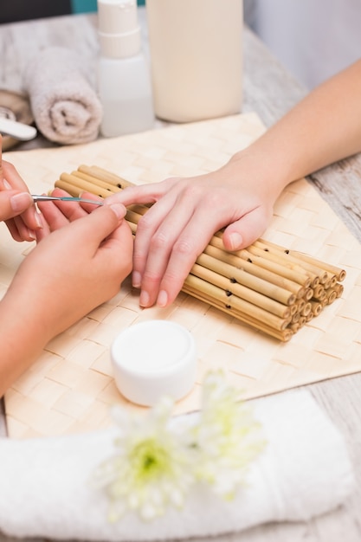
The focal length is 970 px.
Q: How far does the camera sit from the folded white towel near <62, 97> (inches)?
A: 42.0
